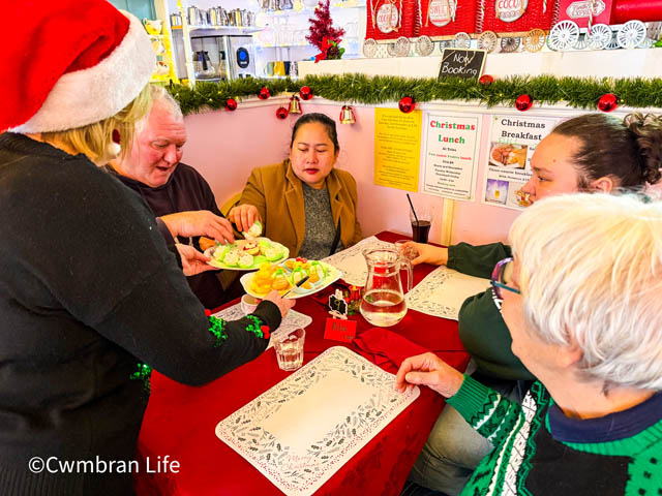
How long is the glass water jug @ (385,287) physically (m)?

0.22 meters

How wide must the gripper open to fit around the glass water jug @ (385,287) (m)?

0.13 meters

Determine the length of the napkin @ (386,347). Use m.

0.20 meters

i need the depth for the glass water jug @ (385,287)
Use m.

1.56 meters

